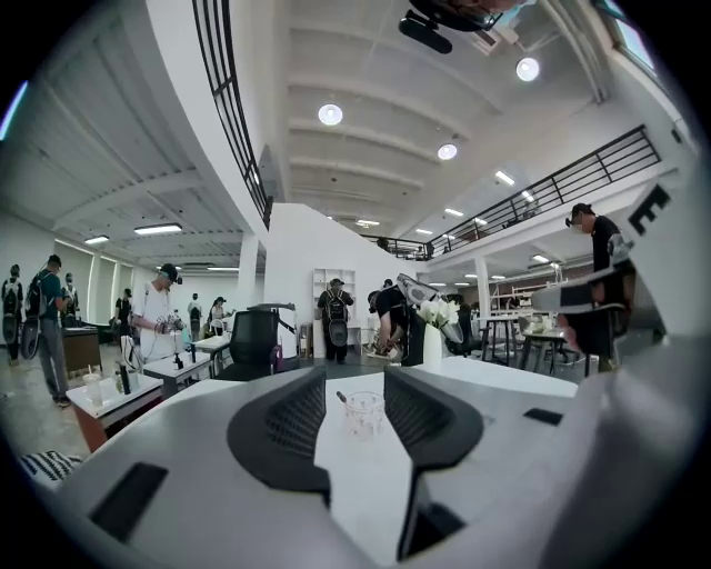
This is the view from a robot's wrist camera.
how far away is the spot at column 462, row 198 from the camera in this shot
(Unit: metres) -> 6.024
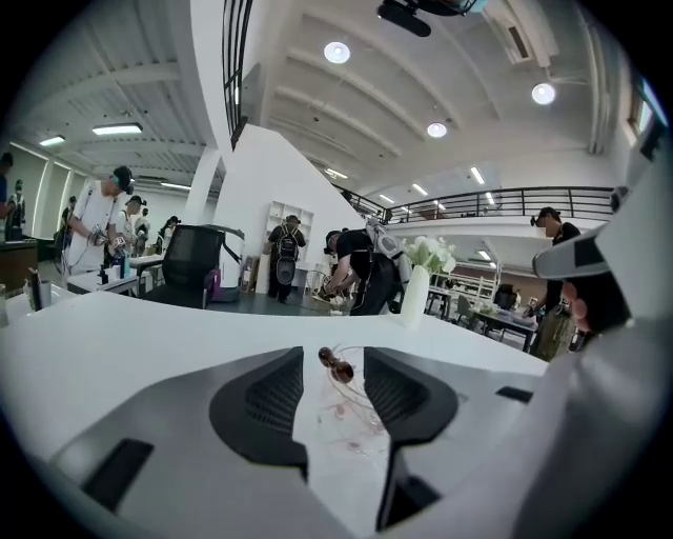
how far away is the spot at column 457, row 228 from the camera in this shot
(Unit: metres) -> 4.049
